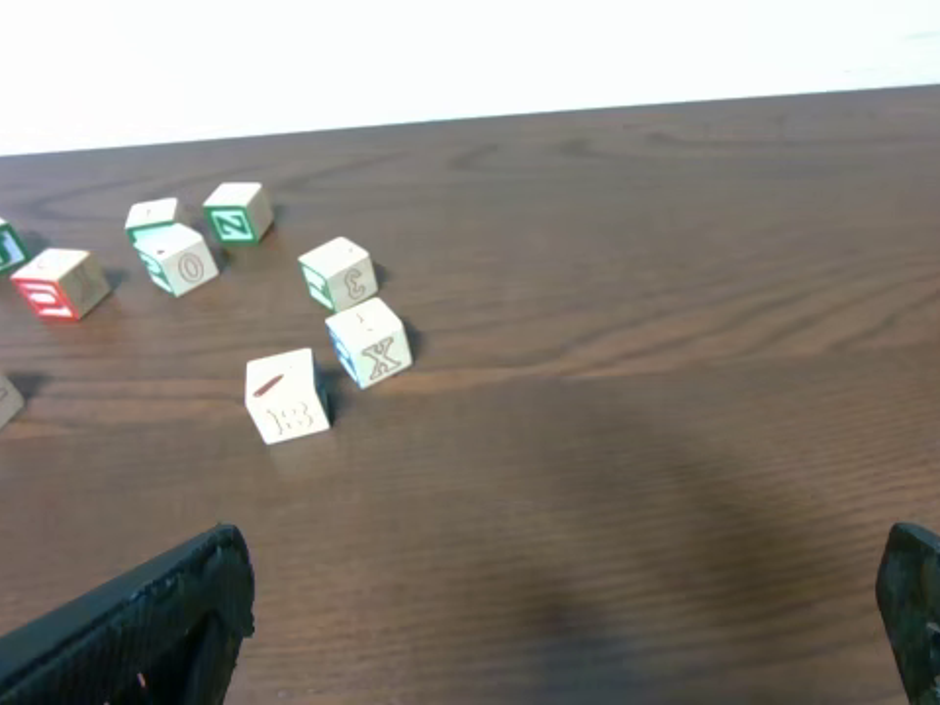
the block at (288, 400) offset left or right of the fingertips (millimeters; use signs: + is right) = -122
fingers to the block at (288, 400) forward along the gripper's axis (millimeters) = 181
